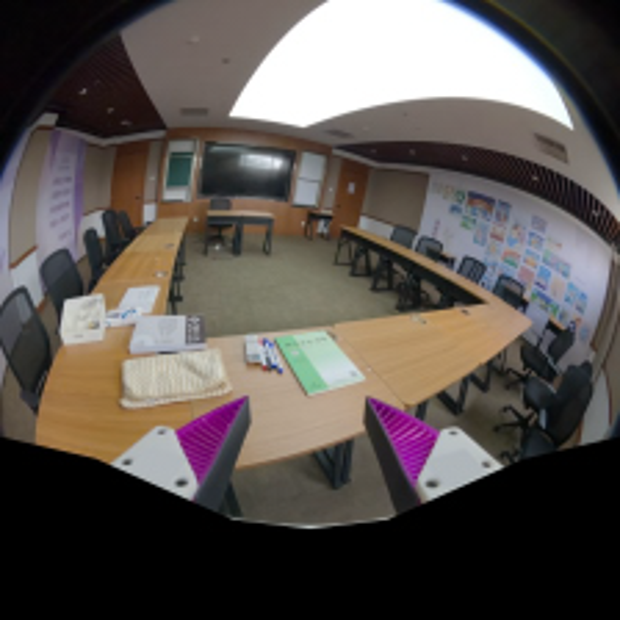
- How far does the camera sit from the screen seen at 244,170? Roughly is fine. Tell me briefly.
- 4.9 metres or so.
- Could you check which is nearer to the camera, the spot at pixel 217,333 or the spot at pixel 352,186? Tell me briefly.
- The spot at pixel 217,333, by the look of it.
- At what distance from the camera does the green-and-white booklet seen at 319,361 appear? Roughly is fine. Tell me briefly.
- Looks like 0.8 metres.
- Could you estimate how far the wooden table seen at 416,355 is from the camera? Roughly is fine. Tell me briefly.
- 0.9 metres.
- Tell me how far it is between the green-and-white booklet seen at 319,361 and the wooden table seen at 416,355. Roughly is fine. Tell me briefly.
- Estimated: 0.4 metres.
